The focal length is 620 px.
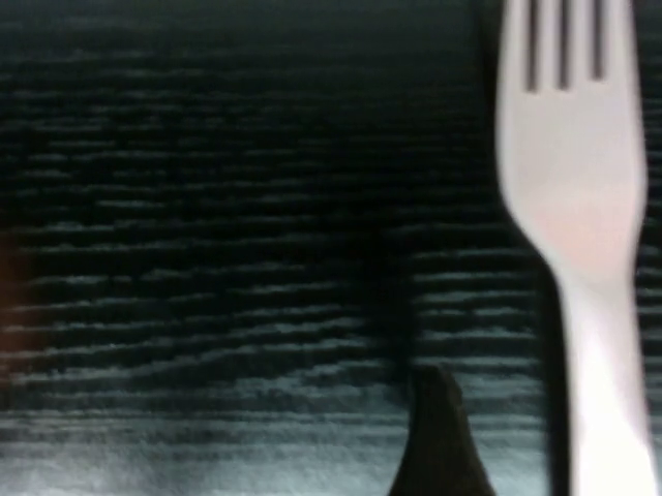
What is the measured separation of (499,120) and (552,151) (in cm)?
1.4

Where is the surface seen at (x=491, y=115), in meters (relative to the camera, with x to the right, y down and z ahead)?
(0.036, -0.031, 0.137)

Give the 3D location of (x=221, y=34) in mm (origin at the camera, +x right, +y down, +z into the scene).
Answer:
(-22, -47, 133)

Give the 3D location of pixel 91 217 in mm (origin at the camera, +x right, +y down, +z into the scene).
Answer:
(-51, -9, 137)

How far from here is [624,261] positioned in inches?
5.64

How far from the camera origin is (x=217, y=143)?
13.6 cm

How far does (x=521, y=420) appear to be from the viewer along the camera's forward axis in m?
0.149

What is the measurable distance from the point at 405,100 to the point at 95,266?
0.253ft

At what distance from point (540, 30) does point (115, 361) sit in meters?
0.117

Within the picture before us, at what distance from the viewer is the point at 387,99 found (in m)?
0.136

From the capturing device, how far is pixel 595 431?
147mm

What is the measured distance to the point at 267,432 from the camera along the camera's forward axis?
0.483 feet

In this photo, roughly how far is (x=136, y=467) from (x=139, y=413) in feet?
0.044

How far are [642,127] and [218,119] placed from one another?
0.093m

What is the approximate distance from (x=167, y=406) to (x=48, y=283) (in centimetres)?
3.8

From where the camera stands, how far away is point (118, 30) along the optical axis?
0.432 ft

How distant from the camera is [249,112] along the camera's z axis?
135 mm

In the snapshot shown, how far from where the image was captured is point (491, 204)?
140 millimetres
